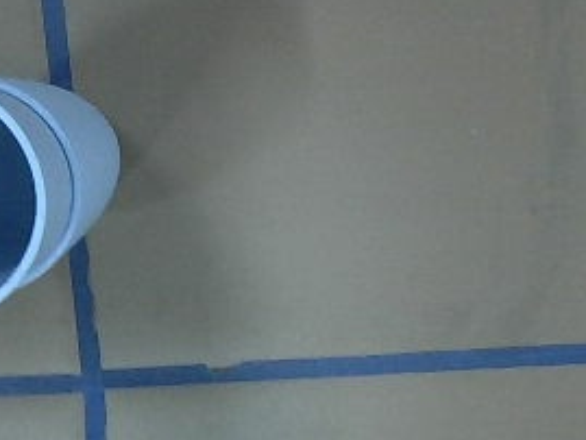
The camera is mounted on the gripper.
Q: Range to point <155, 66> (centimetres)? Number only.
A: 45.3
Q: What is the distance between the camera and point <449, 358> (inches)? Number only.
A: 18.3
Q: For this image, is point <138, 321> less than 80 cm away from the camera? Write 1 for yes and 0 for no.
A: 1
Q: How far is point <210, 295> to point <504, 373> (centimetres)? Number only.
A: 14.0
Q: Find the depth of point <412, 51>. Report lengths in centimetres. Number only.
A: 43.9
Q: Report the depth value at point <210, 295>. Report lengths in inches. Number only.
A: 18.5
